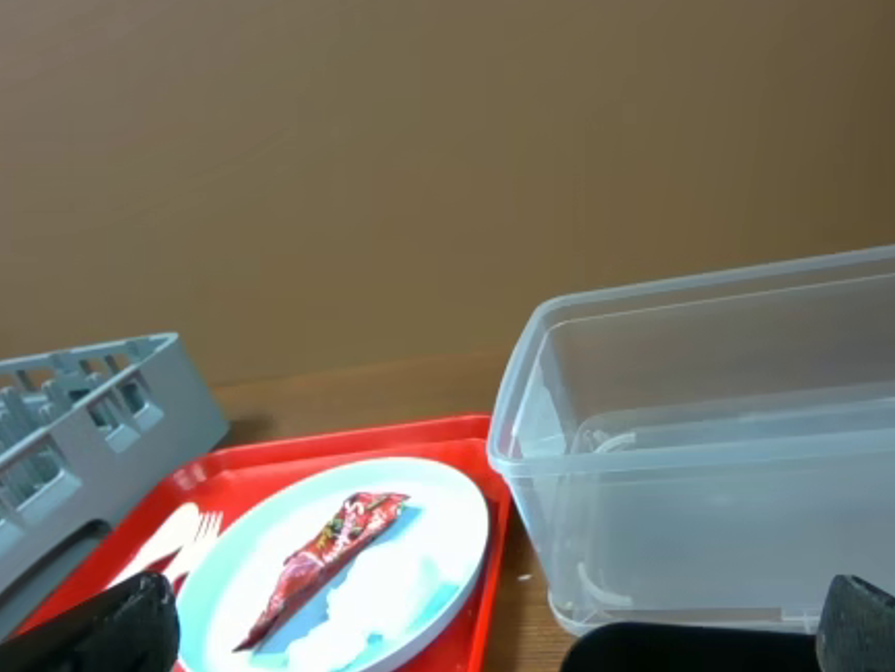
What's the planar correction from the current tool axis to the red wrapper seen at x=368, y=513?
84 millimeters to the left, then 194 millimeters down

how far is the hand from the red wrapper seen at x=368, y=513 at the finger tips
approximately 346 millimeters

